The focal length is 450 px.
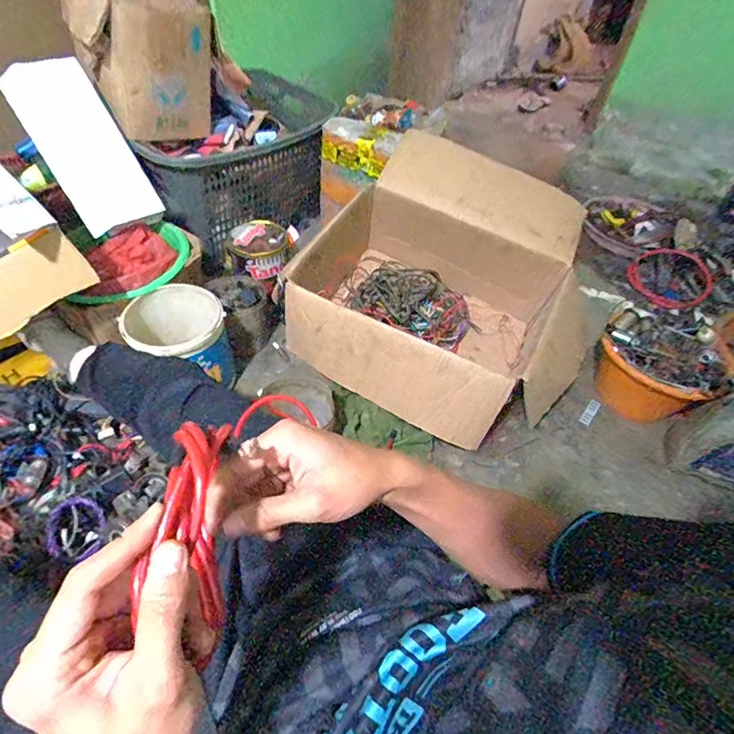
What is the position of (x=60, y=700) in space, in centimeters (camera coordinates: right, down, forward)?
(-12.7, 13.8, 18.6)

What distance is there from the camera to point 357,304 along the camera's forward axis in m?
1.070

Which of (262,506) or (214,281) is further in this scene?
(214,281)

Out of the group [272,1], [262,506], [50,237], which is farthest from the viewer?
[272,1]

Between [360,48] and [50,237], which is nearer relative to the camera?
[50,237]

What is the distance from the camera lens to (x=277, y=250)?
3.584 feet

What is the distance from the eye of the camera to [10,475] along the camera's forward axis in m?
0.743

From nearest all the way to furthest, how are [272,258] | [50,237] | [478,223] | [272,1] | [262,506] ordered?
[262,506], [50,237], [478,223], [272,258], [272,1]

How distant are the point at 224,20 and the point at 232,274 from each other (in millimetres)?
830

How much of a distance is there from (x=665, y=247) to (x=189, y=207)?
1267 millimetres

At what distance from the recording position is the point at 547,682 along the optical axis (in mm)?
224

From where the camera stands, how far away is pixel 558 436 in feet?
3.090

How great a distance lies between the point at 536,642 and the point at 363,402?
693 mm

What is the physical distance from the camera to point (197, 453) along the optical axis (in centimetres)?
24.3

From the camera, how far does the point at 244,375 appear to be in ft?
3.213

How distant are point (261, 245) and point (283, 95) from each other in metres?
0.615

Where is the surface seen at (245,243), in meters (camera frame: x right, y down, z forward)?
(-0.298, -0.303, 1.102)

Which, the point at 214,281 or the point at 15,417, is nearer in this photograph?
the point at 15,417

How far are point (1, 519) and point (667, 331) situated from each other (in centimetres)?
122.7

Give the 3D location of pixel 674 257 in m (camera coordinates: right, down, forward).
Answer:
(0.841, -0.300, 1.232)

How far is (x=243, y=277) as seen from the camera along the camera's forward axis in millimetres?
1055

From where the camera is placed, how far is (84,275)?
2.482ft

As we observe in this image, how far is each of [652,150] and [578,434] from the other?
1.022 meters
